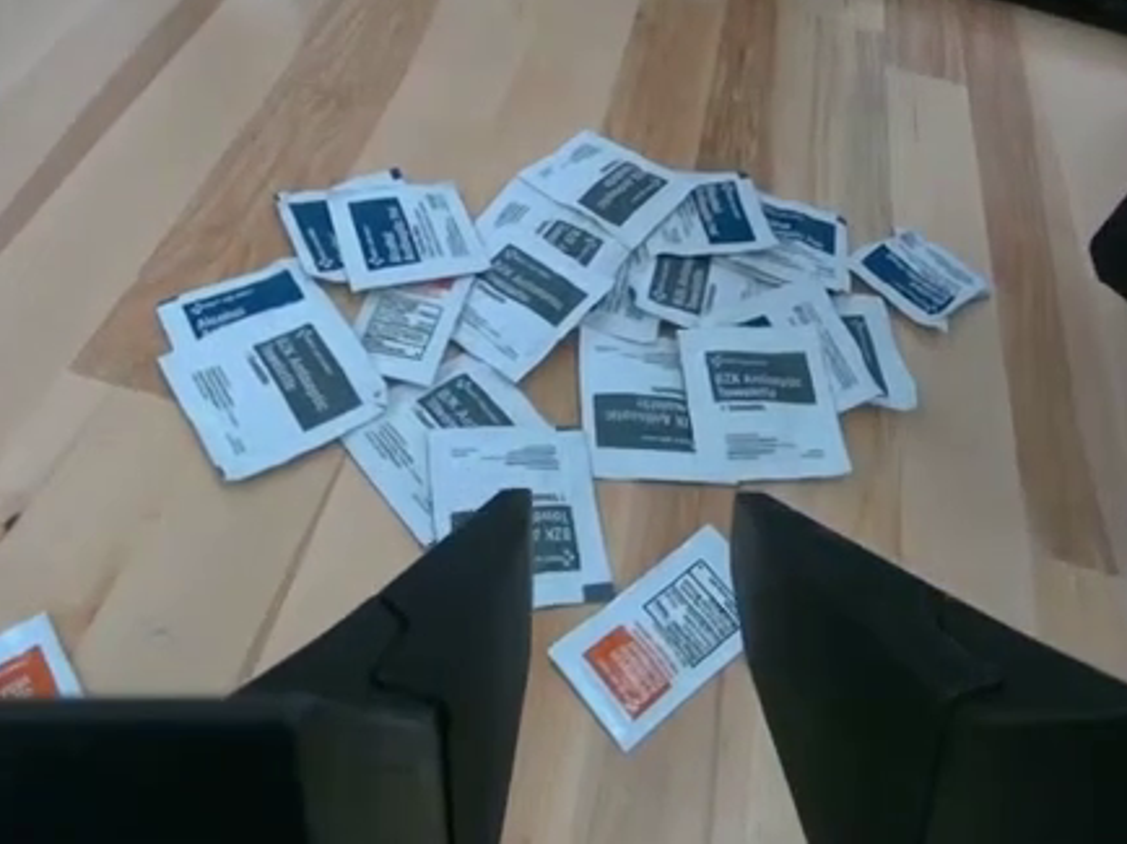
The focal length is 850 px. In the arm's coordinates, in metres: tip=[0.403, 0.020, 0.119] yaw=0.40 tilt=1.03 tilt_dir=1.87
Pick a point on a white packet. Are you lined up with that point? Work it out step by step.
White packet: at (642, 653)
Going straight down, the gripper lands at: (508, 766)
Gap right in the picture ≈ 0.036 m
Gap up in the picture ≈ 0.031 m
Picture right, in the arm's axes = (cos(yaw), sin(yaw)) = (cos(0.40), sin(0.40)) = (0.921, 0.389)
Picture up, in the arm's axes = (-sin(yaw), cos(yaw)) = (-0.389, 0.921)
Move = gap right × picture right + gap up × picture up = 0.036 × (0.921, 0.389) + 0.031 × (-0.389, 0.921) = (0.021, 0.043) m
New position = tip + move = (0.403, 0.020) + (0.021, 0.043) = (0.424, 0.063) m
Distance to move = √(0.021² + 0.043²) = 0.048 m
Lined up (within 0.02 m)? 0.048 ≥ 0.02, so no
